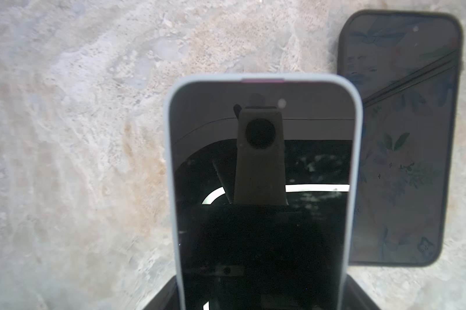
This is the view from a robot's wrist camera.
I need to point straight at the phone near (x=250, y=308). How much left/right, how much up/down? Answer: 0.3 centimetres left, then 0.3 centimetres down
